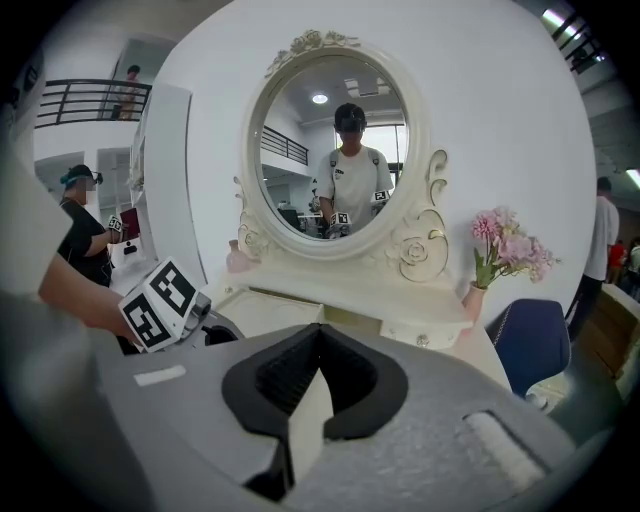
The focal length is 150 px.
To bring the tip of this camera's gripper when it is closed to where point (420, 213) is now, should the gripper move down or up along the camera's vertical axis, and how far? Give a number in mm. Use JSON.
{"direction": "up", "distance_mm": 137}

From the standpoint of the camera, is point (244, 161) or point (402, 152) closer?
point (402, 152)

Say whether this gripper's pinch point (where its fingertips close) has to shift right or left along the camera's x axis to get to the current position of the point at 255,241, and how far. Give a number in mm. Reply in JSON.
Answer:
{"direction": "left", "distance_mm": 214}

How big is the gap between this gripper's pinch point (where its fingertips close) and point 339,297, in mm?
228

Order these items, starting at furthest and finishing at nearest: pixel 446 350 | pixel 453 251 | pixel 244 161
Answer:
pixel 244 161, pixel 453 251, pixel 446 350

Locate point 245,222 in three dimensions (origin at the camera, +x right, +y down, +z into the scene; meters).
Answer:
(-0.265, -0.106, 0.498)

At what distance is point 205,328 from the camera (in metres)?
0.165

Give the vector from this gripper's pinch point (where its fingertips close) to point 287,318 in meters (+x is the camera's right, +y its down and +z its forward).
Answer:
(-0.060, 0.082, 0.185)

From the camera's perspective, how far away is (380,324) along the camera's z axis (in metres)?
0.303

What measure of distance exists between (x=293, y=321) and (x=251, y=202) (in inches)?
14.92

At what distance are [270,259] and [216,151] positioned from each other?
519 millimetres

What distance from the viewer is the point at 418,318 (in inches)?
9.51

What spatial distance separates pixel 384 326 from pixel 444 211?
0.276 metres

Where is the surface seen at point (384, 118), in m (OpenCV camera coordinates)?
(0.154, -0.322, 0.277)

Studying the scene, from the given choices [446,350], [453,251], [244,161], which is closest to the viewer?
[446,350]

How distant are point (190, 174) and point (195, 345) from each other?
94.5 cm

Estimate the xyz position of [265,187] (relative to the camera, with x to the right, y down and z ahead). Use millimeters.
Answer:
(-179, -213, 456)

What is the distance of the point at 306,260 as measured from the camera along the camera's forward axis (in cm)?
44.1

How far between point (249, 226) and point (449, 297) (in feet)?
2.020

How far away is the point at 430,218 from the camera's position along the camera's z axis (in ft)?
0.921

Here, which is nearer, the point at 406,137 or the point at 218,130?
the point at 406,137

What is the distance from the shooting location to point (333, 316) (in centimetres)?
33.3

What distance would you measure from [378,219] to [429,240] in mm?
125

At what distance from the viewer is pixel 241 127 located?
0.385 meters

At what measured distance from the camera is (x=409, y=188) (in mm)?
279

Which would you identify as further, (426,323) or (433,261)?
(433,261)

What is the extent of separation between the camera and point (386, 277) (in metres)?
0.364
